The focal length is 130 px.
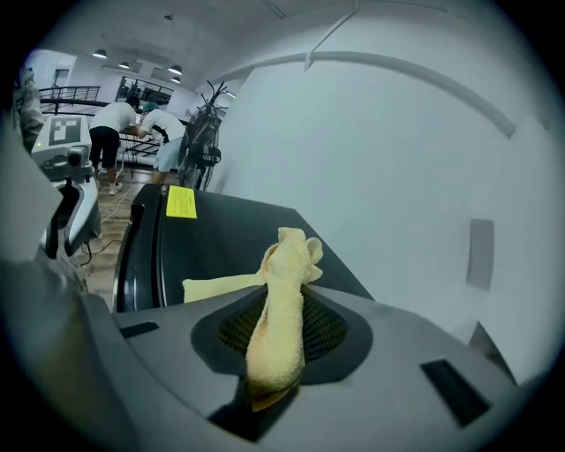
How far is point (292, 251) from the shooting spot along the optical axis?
106mm

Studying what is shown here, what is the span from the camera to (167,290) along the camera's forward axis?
0.284 feet

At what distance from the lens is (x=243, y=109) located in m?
1.095

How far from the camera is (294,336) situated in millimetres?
83

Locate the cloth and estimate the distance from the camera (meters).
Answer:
(284, 266), 0.101 meters

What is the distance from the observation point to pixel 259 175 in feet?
2.828

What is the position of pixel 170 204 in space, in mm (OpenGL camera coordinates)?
(-165, 24, -159)

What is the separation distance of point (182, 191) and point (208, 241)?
0.378 ft

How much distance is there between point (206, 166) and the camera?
93.5cm

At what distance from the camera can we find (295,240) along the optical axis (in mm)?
111

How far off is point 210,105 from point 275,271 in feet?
5.740

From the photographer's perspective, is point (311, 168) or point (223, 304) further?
point (311, 168)

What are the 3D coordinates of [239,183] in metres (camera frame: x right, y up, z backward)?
(-0.348, 0.296, -0.999)

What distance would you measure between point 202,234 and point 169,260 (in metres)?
0.057

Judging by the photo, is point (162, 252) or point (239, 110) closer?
point (162, 252)

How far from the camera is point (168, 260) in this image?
107mm

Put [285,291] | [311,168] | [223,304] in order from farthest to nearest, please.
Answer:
[311,168]
[285,291]
[223,304]

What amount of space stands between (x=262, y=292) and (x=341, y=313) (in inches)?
2.27
